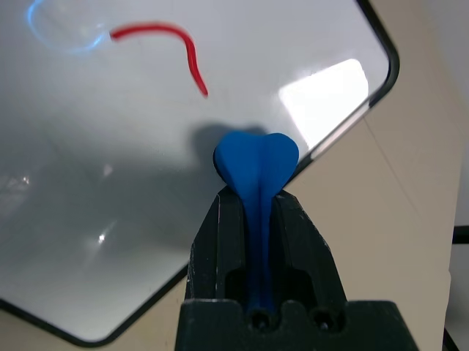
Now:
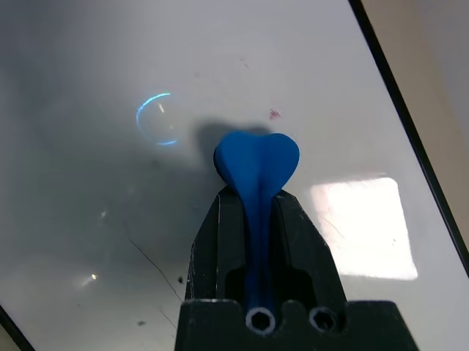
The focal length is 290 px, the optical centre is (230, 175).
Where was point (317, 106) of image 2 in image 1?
out of view
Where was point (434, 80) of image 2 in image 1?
out of view
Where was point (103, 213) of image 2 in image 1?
out of view
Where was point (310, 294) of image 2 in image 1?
on the gripper
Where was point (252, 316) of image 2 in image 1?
on the gripper
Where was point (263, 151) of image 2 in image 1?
moved
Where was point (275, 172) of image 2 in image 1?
moved
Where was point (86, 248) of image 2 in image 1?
out of view
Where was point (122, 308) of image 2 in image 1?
out of view
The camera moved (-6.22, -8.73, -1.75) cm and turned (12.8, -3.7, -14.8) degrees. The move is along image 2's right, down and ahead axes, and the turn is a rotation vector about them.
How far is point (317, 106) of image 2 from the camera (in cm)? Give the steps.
Same point in image 1: out of view, so can't triangulate
Depth by eye ≈ 12.0 cm
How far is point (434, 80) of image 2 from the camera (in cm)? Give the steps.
Same point in image 1: out of view, so can't triangulate
Depth by eye ≈ 12.4 cm
